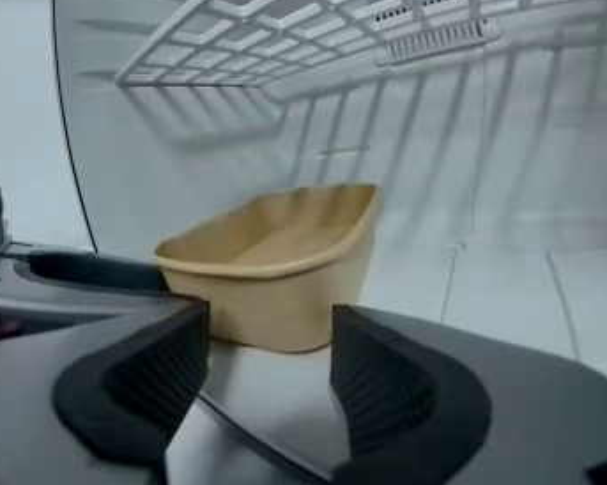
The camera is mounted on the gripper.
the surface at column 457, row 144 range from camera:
19.6 cm.
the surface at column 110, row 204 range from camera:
15.6 cm.
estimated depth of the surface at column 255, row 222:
25.4 cm.
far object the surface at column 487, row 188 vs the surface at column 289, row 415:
The surface at column 487, row 188.
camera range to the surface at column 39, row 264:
10.5 cm.
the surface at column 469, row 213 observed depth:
21.2 cm.
